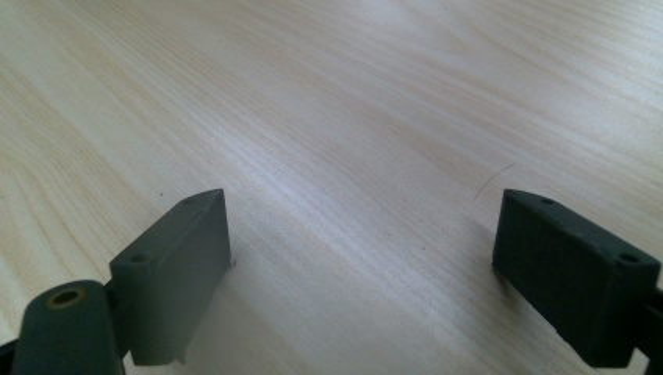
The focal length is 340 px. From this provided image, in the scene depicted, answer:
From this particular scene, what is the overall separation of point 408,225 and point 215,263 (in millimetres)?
59

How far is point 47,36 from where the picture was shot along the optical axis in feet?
0.502

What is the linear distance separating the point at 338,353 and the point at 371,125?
7.8 cm

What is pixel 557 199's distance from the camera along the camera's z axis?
0.113 m

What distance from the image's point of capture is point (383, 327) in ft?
0.309

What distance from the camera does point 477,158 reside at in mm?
121

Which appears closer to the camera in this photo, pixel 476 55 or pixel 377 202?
pixel 377 202

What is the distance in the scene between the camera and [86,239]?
0.350ft

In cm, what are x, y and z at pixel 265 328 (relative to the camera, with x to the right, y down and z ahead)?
(-1.8, 3.9, 9.4)

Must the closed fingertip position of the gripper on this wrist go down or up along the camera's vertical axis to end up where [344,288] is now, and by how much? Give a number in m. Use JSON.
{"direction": "down", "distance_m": 0.023}

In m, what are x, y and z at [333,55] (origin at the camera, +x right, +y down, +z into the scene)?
(0.001, -0.057, 0.146)

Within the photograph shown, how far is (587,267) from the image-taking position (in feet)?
0.203

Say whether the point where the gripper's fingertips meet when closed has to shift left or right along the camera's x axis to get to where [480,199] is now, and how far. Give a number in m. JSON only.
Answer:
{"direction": "right", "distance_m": 0.041}

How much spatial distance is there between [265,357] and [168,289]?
41mm

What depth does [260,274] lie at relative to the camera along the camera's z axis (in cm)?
10.1

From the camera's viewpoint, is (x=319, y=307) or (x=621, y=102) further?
(x=621, y=102)

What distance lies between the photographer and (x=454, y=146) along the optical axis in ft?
0.405

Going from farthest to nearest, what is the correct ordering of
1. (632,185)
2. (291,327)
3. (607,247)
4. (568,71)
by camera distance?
(568,71) > (632,185) > (291,327) > (607,247)

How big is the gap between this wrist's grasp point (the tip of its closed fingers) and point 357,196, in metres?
0.004

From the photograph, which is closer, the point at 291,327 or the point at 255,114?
the point at 291,327

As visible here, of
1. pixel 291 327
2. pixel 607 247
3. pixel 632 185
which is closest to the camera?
pixel 607 247

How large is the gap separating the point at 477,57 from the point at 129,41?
0.154 metres

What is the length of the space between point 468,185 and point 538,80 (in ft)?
0.206

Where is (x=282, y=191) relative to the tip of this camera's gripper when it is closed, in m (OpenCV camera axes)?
(-0.025, -0.005, 0.002)

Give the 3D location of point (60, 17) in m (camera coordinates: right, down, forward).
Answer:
(-0.128, -0.080, 0.159)

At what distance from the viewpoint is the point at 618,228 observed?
108 mm

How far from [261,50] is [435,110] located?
7.8cm
